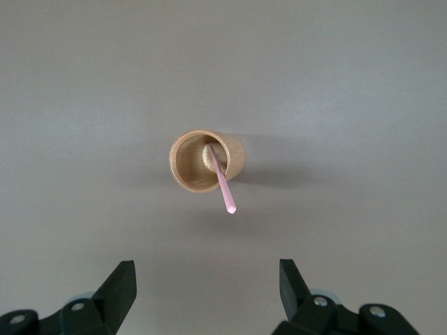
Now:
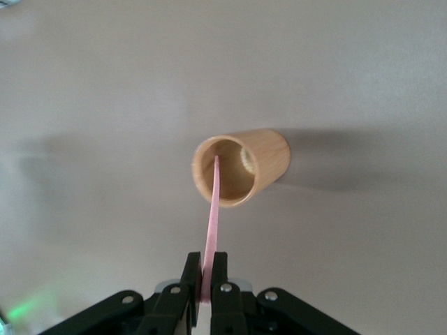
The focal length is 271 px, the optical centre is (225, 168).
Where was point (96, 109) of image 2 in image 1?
[48, 105]
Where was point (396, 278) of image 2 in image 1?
[323, 255]
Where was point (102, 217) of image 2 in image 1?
[42, 218]
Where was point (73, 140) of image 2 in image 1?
[15, 136]
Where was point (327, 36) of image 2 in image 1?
[272, 59]
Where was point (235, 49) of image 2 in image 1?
[196, 62]
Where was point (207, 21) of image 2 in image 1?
[172, 35]
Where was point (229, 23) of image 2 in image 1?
[193, 39]
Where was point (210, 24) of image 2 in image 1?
[176, 37]
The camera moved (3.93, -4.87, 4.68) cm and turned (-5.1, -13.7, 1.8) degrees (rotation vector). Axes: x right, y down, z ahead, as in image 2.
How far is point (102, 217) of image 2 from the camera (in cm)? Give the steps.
Match in image 1: (42, 218)
Lens distortion: small
Without the rotation = (42, 218) rotated by (5.1, 13.7, -1.8) degrees = (127, 193)
Disparity in x = 127 − 102 = 25 px
Pixels from centre = 127 − 225 = -98 px
Depth = (focal length × move right − pixels from centre × move ahead) / disparity = (271 × 3.93 − (-98) × 4.68) / 25 = (1065.03 − (-458.64)) / 25 = 1523.67 / 25 = 60.9 cm
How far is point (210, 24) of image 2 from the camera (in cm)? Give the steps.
Match in image 1: (176, 37)
Lens distortion: small
Without the rotation = (176, 37) rotated by (5.1, 13.7, -1.8) degrees = (236, 9)
Disparity in x = 236 − 210 = 26 px
Pixels from centre = 236 − 225 = 11 px
Depth = (focal length × move right − pixels from centre × move ahead) / disparity = (271 × 3.93 − 11 × 4.68) / 26 = (1065.03 − 51.48) / 26 = 1013.55 / 26 = 39.0 cm
